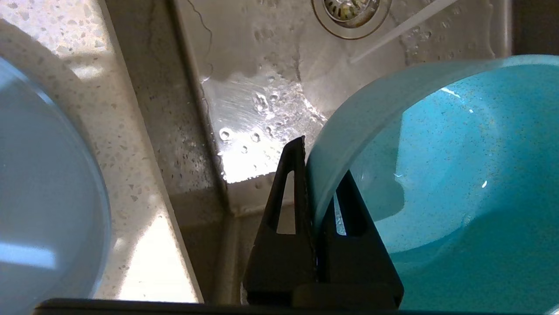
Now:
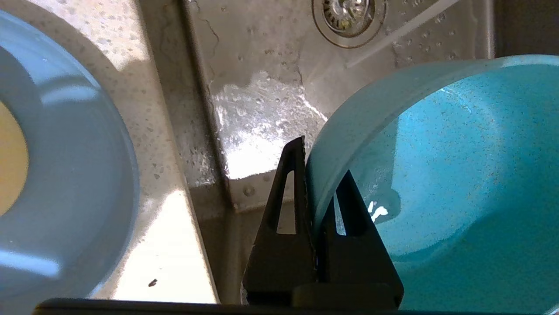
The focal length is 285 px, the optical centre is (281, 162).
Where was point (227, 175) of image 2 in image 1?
[224, 178]
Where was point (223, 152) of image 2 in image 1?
[220, 154]
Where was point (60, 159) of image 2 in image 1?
[22, 186]
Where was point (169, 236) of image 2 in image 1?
[152, 260]
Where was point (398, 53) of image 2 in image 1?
[407, 45]
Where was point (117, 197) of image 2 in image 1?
[89, 225]
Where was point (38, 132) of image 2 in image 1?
out of view
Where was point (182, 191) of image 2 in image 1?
[164, 213]
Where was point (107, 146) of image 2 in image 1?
[74, 170]
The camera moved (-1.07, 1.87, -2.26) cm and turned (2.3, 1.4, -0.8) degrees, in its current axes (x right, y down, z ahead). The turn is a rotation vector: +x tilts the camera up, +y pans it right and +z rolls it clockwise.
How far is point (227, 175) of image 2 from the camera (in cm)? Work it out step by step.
Match in image 1: (224, 178)
Lens distortion: small
Corrected for the turn = (224, 178) rotated by (-2.3, -1.4, 0.8) degrees = (216, 189)
Shift in y = 189 - 175 = 14 px
Pixels from centre = 189 - 162 = 27 px
Depth = (focal length * move down - pixels from centre * move ahead) / shift = (285 * 1.87 - 27 * (-2.26)) / 14 = (532.95 - (-61.02)) / 14 = 593.97 / 14 = 42.4 cm
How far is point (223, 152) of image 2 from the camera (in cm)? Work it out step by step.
Match in image 1: (220, 154)
Lens distortion: small
Corrected for the turn = (220, 154) rotated by (-2.3, -1.4, 0.8) degrees = (213, 165)
Shift in y = 165 - 152 = 13 px
Pixels from centre = 165 - 162 = 3 px
Depth = (focal length * move down - pixels from centre * move ahead) / shift = (285 * 1.87 - 3 * (-2.26)) / 13 = (532.95 - (-6.78)) / 13 = 539.73 / 13 = 41.5 cm
